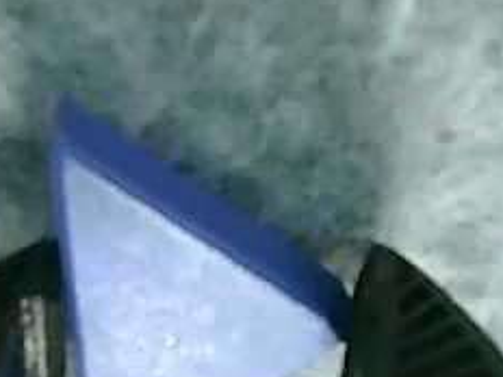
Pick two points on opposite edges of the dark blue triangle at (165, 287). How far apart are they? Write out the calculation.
Actual size ≈ 3.1 cm
Endpoints: (66, 301), (322, 266)
Size in pixels = √((322 − 66)² + (301 − 266)²) = 258 px
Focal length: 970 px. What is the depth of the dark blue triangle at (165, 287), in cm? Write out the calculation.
Distance from the camera = focal length × actual size / size in pixels = 970 × 3.1 / 258 = 11.7 cm
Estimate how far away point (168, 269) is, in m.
0.107
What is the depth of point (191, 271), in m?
0.107
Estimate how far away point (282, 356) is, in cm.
11.1
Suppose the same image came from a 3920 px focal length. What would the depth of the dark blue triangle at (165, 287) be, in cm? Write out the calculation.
Distance from the camera = focal length × actual size / size in pixels = 3920 × 3.1 / 258 = 47.1 cm
